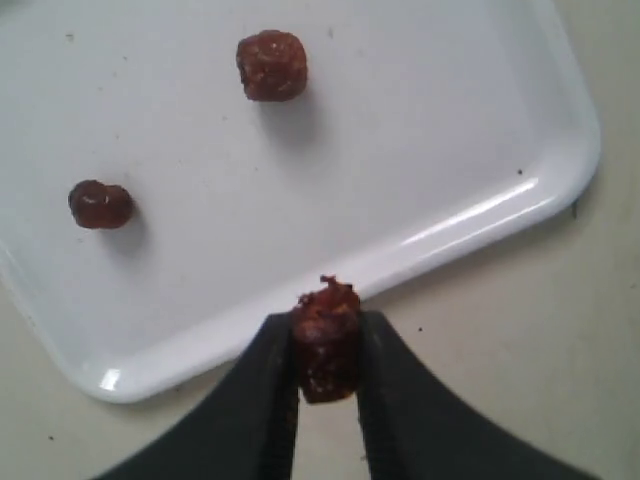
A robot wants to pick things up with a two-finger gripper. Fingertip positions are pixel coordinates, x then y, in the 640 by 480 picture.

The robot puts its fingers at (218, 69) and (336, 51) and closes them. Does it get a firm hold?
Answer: Yes

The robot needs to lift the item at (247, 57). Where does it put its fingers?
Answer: [[266, 129], [288, 1]]

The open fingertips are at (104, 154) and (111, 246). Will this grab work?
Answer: Yes

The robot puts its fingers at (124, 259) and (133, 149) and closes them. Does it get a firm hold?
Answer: Yes

